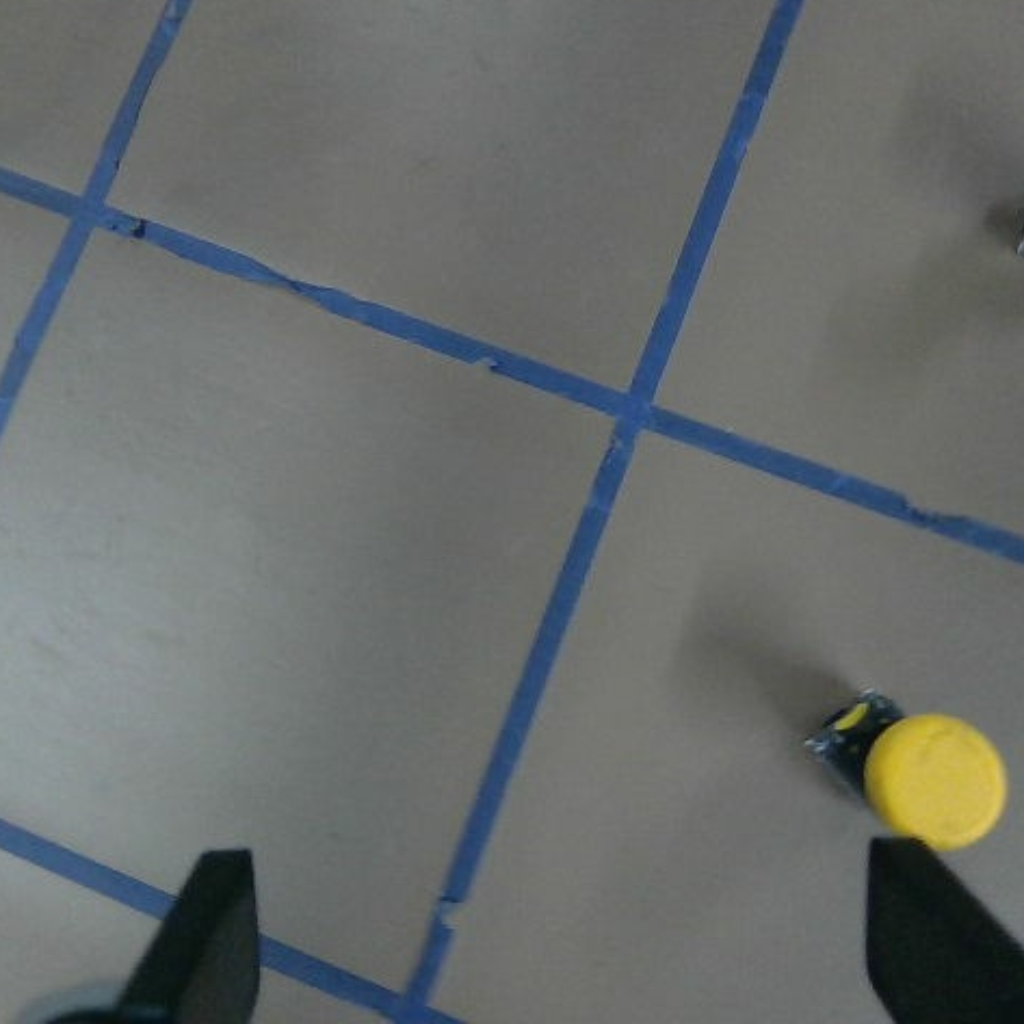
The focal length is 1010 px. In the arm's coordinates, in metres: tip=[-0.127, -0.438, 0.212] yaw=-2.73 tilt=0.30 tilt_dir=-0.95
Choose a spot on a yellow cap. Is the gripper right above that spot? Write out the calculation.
Yellow cap: at (936, 773)
Where the gripper would land: (556, 767)
Error right in the image ≈ 0.111 m
Error up in the image ≈ 0.002 m
Image right, in the arm's axes = (cos(yaw), sin(yaw)) = (cos(-2.73), sin(-2.73)) = (-0.916, -0.400)
Image up, in the arm's axes = (-sin(yaw), cos(yaw)) = (0.400, -0.916)
Move = error right · image right + error up · image up = 0.111 · (-0.916, -0.400) + 0.002 · (0.400, -0.916) = (-0.101, -0.046) m
Goal = tip + move = (-0.127, -0.438) + (-0.101, -0.046) = (-0.228, -0.484) m
Length of the move = √((-0.101)² + (-0.046)²) = 0.111 m
Lined up (within 0.02 m)? 0.111 ≥ 0.02, so no
